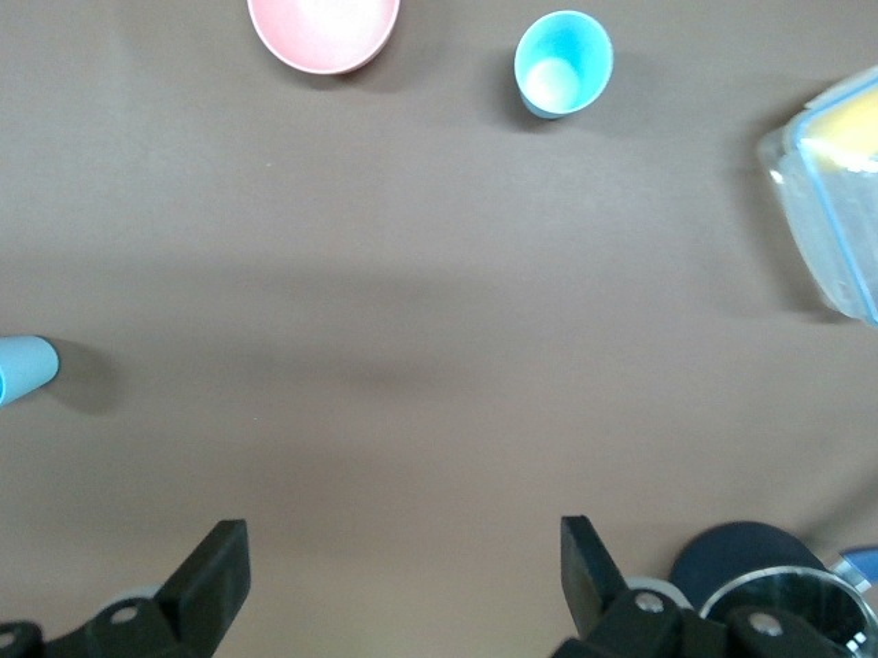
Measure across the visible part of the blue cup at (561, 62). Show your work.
True size ≈ 8.2 cm
Opposite edges: (517, 79), (611, 45)
Apparent size = sqrt((611 - 517)^2 + (79 - 45)^2) = 100 px
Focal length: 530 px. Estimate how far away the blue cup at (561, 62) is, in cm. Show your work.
Distance = focal length * true size / apparent size = 530 * 8.2 / 100 = 43.5 cm
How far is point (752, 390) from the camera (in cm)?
54.3
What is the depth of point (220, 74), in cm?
52.4
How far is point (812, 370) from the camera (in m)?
0.533
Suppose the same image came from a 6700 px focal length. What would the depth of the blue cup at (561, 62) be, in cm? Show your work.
Distance = focal length * true size / apparent size = 6700 * 8.2 / 100 = 549.4 cm
